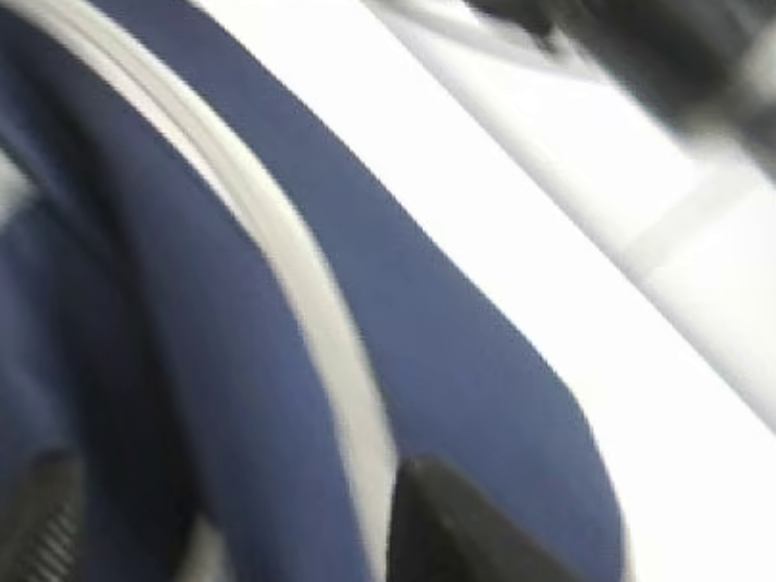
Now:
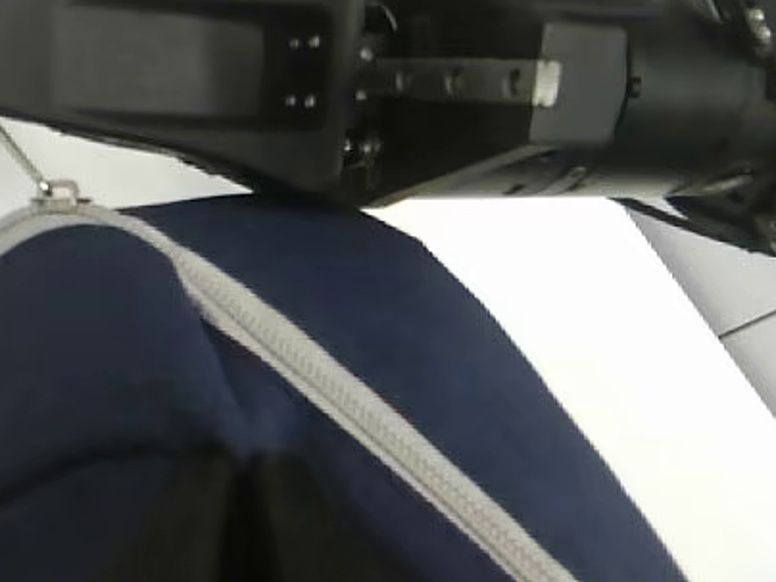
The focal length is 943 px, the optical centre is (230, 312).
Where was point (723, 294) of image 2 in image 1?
[618, 223]
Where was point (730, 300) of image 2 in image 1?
[626, 227]
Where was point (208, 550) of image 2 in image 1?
on the gripper
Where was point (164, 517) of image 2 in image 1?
on the gripper
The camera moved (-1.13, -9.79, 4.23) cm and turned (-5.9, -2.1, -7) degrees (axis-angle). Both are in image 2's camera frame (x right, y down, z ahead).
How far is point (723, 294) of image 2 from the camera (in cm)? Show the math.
Same point in image 1: (618, 223)
Lens distortion: small
With the camera's turn undone = (618, 223) rotated by (5.9, 2.1, 7) degrees = (679, 174)
Shift in y = 174 − 294 = -120 px
Pixels from centre = 174 − 312 = -138 px
Depth = (focal length × move down − pixels from centre × move ahead) ÷ shift = (943 × (-9.79) − (-138) × 4.23) ÷ (-120) = (-9231.97 − (-583.74)) ÷ (-120) = -8648.23 ÷ (-120) = 72.1 cm
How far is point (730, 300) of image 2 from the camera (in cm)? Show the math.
Same point in image 1: (626, 227)
Lens distortion: small
With the camera's turn undone = (626, 227) rotated by (5.9, 2.1, 7) degrees = (686, 179)
Shift in y = 179 − 300 = -121 px
Pixels from centre = 179 − 312 = -133 px
Depth = (focal length × move down − pixels from centre × move ahead) ÷ shift = (943 × (-9.79) − (-133) × 4.23) ÷ (-121) = (-9231.97 − (-562.59)) ÷ (-121) = -8669.38 ÷ (-121) = 71.6 cm
